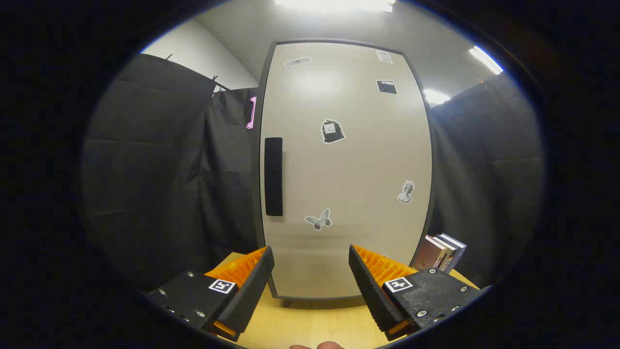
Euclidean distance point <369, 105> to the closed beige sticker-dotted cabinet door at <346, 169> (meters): 0.16
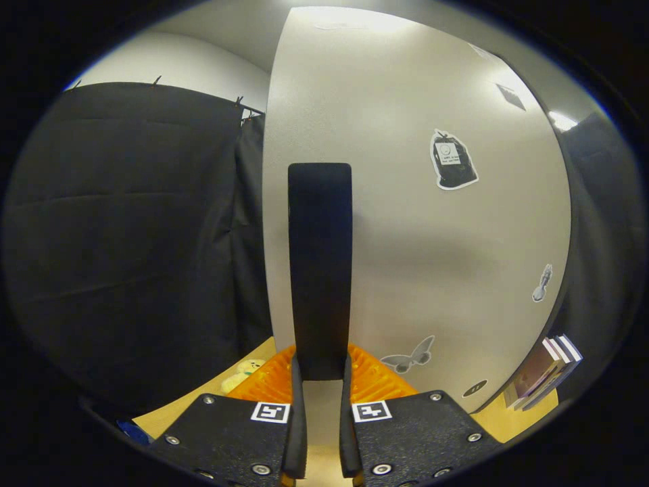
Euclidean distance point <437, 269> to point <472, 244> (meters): 0.04
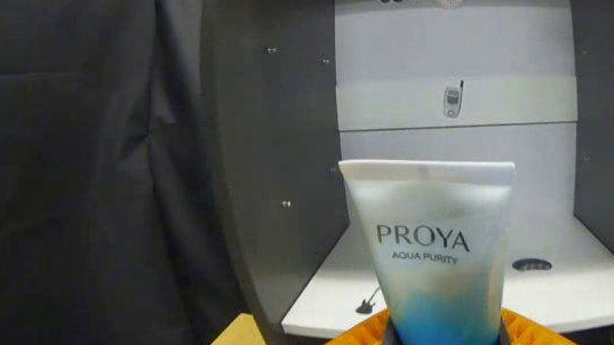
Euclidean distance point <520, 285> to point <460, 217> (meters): 0.29
